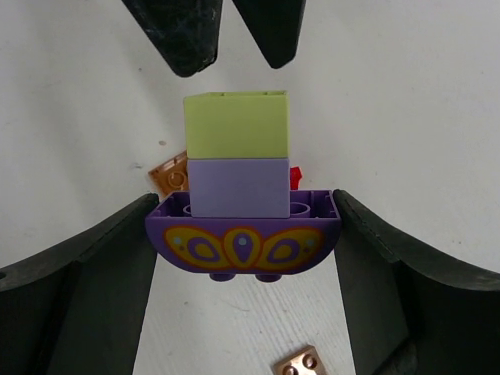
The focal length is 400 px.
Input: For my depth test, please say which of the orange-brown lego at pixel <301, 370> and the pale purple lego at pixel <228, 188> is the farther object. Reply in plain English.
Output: Between the orange-brown lego at pixel <301, 370> and the pale purple lego at pixel <228, 188>, the more distant from the lens is the orange-brown lego.
